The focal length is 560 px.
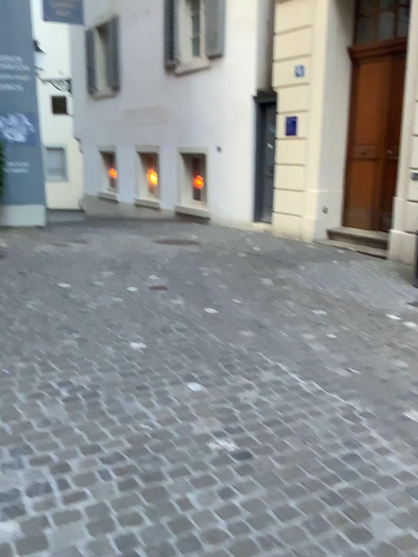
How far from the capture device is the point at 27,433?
255 cm

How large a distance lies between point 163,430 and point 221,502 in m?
0.60

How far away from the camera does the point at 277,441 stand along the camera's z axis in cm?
259

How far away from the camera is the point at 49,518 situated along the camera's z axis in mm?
1971

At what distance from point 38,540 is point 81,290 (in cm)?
312

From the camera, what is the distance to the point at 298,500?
2.17m

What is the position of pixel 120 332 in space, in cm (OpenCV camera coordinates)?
(-61, 37, 391)

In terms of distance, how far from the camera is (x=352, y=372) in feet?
11.7

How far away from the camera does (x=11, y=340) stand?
142 inches

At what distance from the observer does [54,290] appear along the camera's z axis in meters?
4.77

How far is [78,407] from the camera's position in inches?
111

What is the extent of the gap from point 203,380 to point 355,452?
991 mm

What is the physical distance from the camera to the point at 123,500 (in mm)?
2104

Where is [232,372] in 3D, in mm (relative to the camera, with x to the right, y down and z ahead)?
(142, 567, 3396)

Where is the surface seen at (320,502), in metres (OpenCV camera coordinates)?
(0.43, 0.87, 2.17)
